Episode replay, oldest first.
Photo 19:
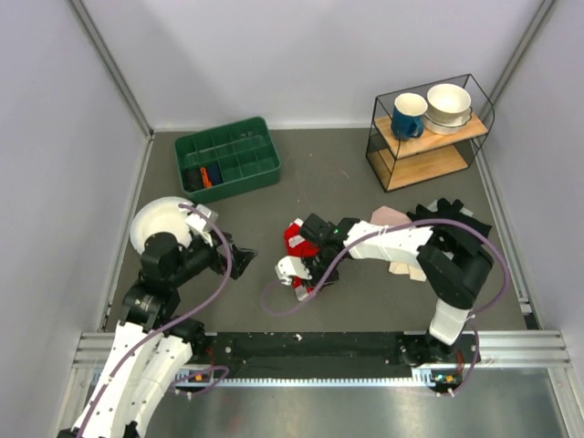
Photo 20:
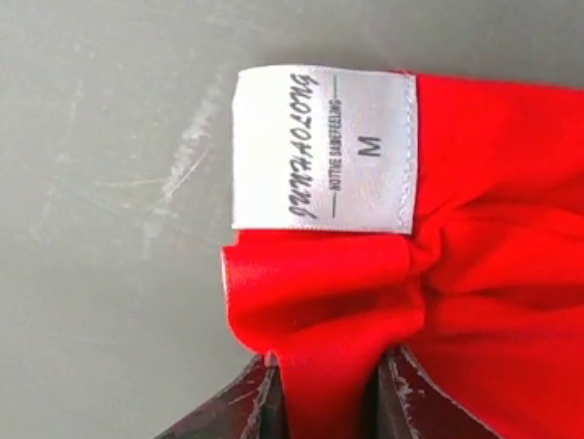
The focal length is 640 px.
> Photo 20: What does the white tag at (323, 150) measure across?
around 37 millimeters
